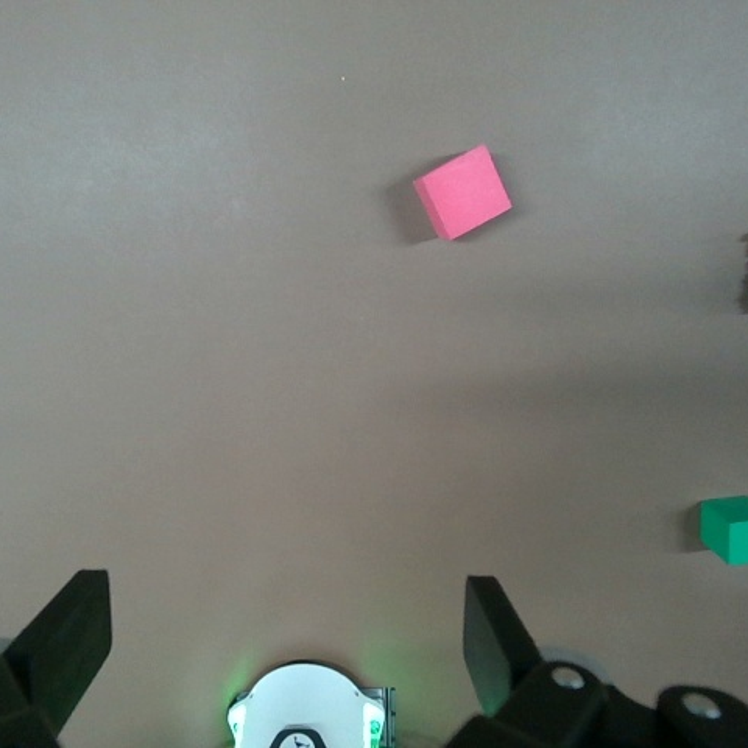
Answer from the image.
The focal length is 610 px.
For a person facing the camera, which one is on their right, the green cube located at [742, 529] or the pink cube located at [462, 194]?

the pink cube

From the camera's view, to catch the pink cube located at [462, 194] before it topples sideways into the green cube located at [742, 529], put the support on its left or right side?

right

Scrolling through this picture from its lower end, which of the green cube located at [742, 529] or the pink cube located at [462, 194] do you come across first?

the green cube

